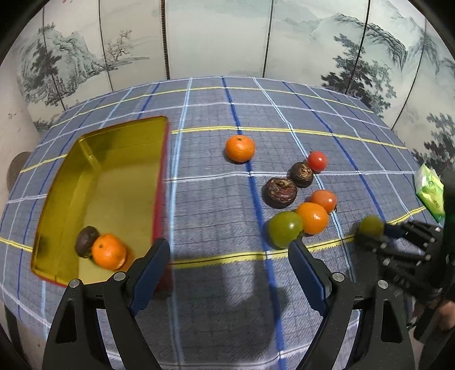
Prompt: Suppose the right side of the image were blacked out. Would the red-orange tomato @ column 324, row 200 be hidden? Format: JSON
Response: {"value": "yes"}

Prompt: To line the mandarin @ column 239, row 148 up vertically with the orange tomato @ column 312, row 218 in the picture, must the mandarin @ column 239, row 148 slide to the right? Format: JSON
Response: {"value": "yes"}

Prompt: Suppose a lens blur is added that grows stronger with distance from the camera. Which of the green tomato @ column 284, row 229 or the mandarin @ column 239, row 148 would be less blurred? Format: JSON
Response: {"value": "the green tomato"}

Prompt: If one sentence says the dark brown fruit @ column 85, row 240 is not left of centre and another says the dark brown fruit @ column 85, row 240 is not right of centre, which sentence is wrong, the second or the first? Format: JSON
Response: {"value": "the first"}

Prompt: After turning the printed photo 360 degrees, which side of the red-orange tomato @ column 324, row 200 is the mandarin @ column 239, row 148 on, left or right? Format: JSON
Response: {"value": "left"}

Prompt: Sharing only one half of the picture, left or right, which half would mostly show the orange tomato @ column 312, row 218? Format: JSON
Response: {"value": "right"}

